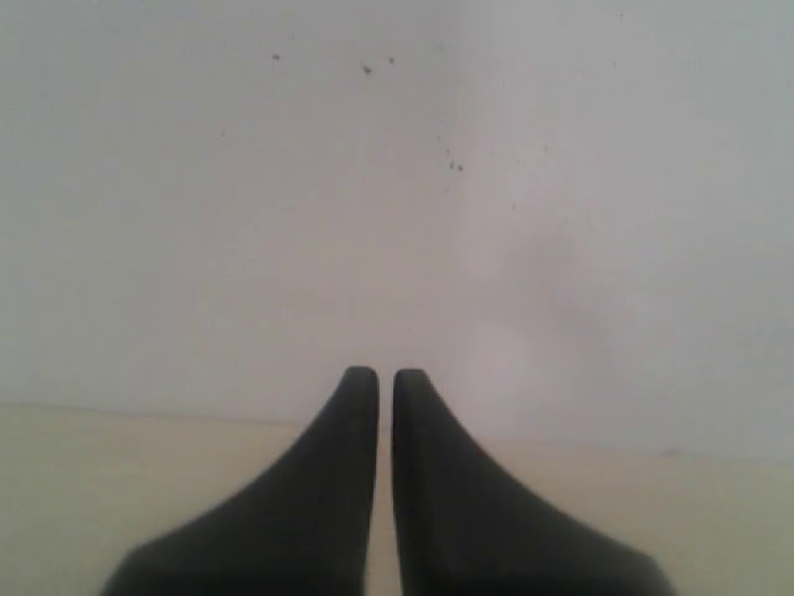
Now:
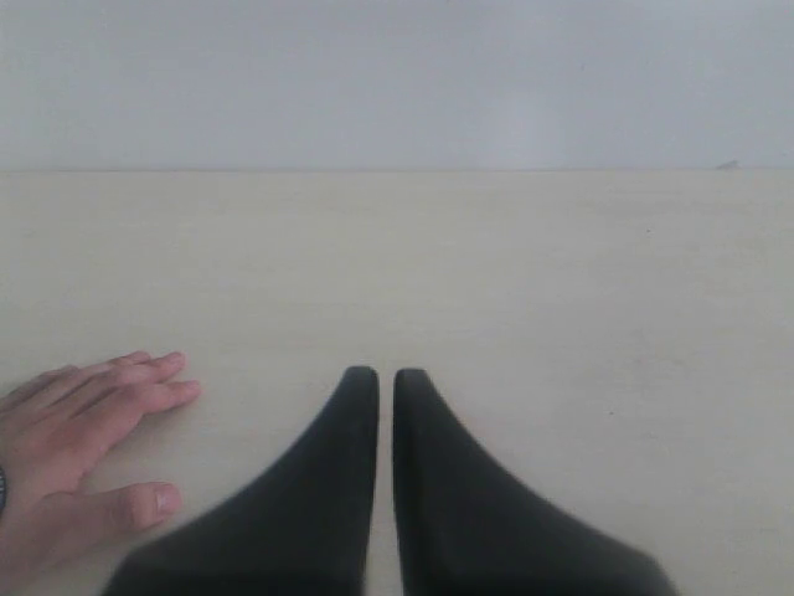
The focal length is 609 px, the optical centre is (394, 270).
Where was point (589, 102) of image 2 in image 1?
[540, 385]
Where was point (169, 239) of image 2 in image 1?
[129, 490]
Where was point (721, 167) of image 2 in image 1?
[662, 454]
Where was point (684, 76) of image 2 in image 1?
[622, 371]
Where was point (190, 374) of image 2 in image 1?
out of view
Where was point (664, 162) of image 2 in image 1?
[610, 444]
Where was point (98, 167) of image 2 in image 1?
[74, 406]
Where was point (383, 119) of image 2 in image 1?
hidden
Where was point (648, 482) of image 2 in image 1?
out of view
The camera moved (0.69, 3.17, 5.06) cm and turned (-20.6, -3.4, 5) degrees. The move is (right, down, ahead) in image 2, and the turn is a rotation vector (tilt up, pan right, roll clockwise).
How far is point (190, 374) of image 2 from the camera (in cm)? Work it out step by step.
Match in image 1: out of view, so can't triangulate
Depth ≈ 39.5 cm
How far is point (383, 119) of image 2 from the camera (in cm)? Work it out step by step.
Match in image 1: hidden, so can't triangulate
Depth ≈ 57.4 cm
